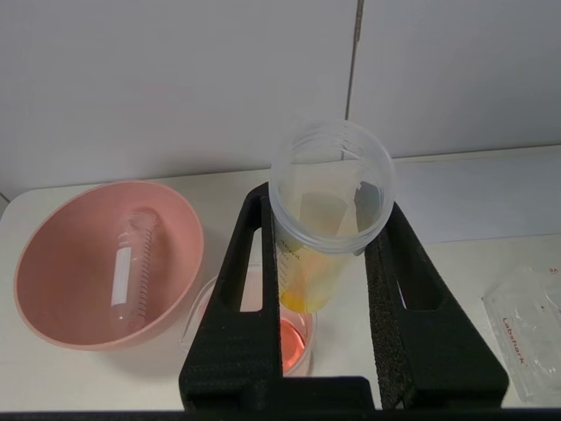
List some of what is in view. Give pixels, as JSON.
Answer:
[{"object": "empty clear tube", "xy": [130, 269]}]

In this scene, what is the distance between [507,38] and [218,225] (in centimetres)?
32.5

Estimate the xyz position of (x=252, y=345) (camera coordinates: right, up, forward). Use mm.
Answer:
(-5, -26, 73)

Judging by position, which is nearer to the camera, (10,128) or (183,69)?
(183,69)

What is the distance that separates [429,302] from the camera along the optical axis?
8.3cm

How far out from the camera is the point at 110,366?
33.3 centimetres

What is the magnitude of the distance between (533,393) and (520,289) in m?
0.089

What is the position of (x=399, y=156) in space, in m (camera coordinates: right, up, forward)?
(0.142, 0.065, 0.447)

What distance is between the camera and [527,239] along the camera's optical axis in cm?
37.2

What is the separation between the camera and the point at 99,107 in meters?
0.357

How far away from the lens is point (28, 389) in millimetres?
325

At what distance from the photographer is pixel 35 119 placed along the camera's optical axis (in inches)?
14.21

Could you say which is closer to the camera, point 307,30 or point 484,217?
point 307,30

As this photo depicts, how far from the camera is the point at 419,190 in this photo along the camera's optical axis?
0.410 metres

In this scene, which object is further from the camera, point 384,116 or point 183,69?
point 384,116

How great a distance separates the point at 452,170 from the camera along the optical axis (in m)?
0.423

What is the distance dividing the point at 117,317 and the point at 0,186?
0.837ft

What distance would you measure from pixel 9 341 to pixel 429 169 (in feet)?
1.501
